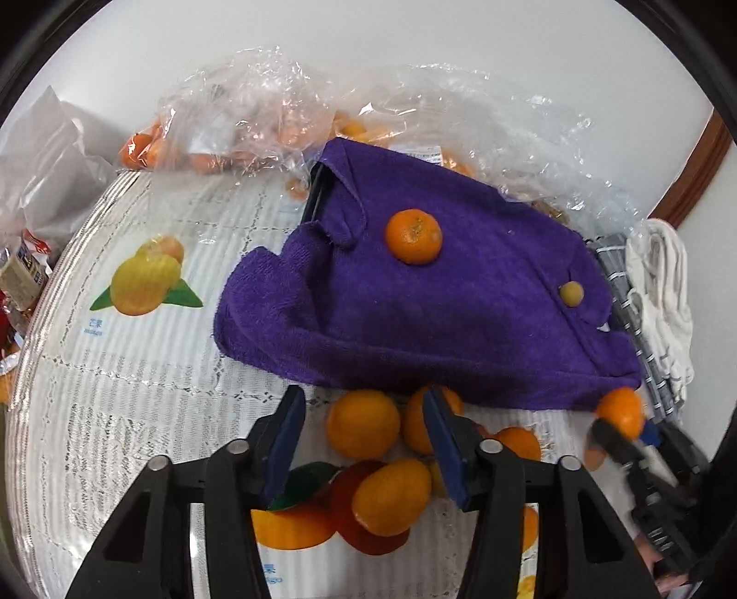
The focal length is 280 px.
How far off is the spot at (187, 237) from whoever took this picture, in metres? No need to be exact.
0.17 metres

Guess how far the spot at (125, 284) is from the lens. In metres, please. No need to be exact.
0.14 metres

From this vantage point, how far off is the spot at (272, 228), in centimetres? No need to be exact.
19 centimetres

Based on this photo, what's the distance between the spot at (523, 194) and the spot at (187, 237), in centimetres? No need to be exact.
33 centimetres

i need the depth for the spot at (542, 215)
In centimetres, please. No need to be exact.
27 centimetres

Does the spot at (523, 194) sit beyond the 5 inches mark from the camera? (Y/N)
Y

